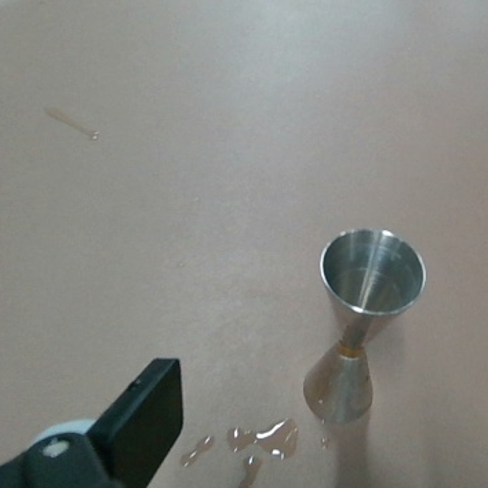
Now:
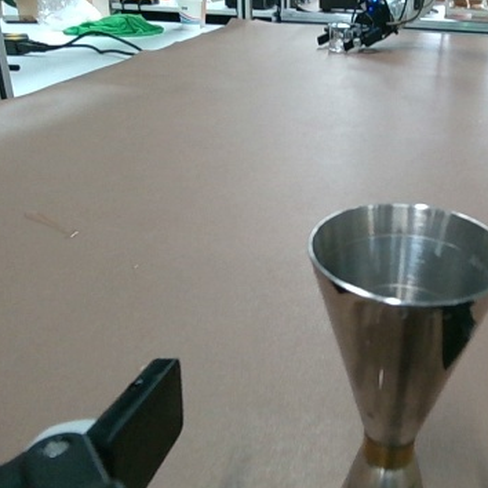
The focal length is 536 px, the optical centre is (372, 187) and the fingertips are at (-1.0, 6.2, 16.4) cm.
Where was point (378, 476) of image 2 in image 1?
[343, 360]
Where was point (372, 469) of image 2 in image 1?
[340, 355]
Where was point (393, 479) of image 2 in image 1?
[355, 364]
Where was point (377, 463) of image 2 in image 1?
[342, 354]
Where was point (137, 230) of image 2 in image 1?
[148, 134]
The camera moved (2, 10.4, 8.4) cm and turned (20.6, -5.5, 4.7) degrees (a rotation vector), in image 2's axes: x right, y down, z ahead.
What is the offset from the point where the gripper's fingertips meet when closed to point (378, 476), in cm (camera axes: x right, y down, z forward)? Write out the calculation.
Match in image 1: (343, 360)
Lens distortion: small
Without the rotation = (343, 360) rotated by (-20.6, 5.5, -4.7) degrees = (421, 613)
Disparity in y = 613 - 476 = 137 px
Pixels from centre = 613 - 187 = 426 px
Depth = (focal length * move down - pixels from centre * move ahead) / disparity = (536 * 10.4 - 426 * 8.4) / 137 = (5574.4 - 3578.4) / 137 = 1996 / 137 = 14.6 cm
Right of the camera = (x - centre x) * depth / focal length = (378 - 372) * 14.6 / 536 = 0.2 cm
Down from the camera = (y - centre y) * depth / focal length = (476 - 187) * 14.6 / 536 = 7.9 cm
Offset = (right, down, depth) - fingertips = (0.2, 7.9, 14.6) - (-1.0, 6.2, 16.4) = (1.2, 1.7, -1.8) cm
Would closing now pinch that exact spot? maybe
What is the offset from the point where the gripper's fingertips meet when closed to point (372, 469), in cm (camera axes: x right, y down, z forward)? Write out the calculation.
Match in image 1: (340, 355)
Lens distortion: small
Without the rotation = (340, 355) rotated by (-20.6, 5.5, -4.7) degrees = (417, 606)
Disparity in y = 606 - 469 = 137 px
Pixels from centre = 606 - 187 = 419 px
Depth = (focal length * move down - pixels from centre * move ahead) / disparity = (536 * 10.4 - 419 * 8.4) / 137 = (5574.4 - 3519.6) / 137 = 2054.8 / 137 = 15.0 cm
Right of the camera = (x - centre x) * depth / focal length = (372 - 372) * 15.0 / 536 = 0.0 cm
Down from the camera = (y - centre y) * depth / focal length = (469 - 187) * 15.0 / 536 = 7.9 cm
Offset = (right, down, depth) - fingertips = (0.0, 7.9, 15.0) - (-1.0, 6.2, 16.4) = (1.0, 1.7, -1.4) cm
Would closing now pinch that exact spot? maybe
